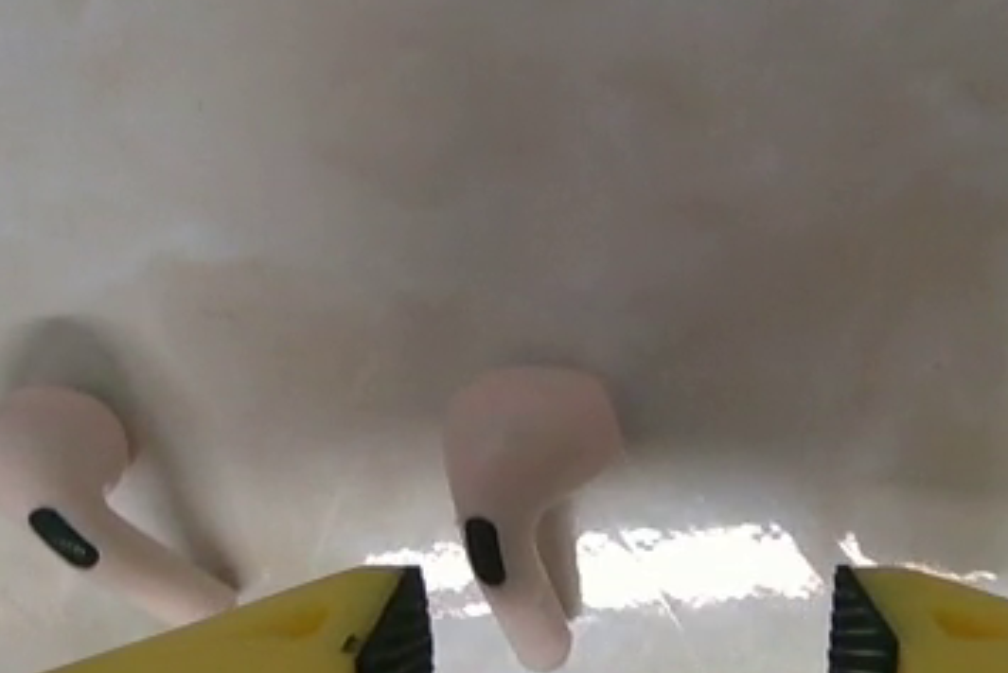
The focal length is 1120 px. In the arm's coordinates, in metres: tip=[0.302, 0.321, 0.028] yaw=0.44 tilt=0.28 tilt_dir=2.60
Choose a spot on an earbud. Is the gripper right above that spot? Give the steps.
Earbud: at (532, 430)
Where the gripper would land: (661, 513)
Gap right in the image ~ -0.011 m
Gap up in the image ~ 0.012 m
Image right, in the arm's axes = (cos(yaw), sin(yaw)) = (cos(0.44), sin(0.44)) = (0.905, 0.426)
Image up, in the arm's axes = (-sin(yaw), cos(yaw)) = (-0.426, 0.905)
Move = gap right * image right + gap up * image up = -0.011 * (0.905, 0.426) + 0.012 * (-0.426, 0.905) = (-0.015, 0.006) m
Target = tip + move = (0.302, 0.321) + (-0.015, 0.006) = (0.287, 0.327) m
Length of the move = sqrt((-0.015)**2 + 0.006**2) = 0.016 m
Lined up (within 0.02 m)? 0.016 < 0.02, so yes
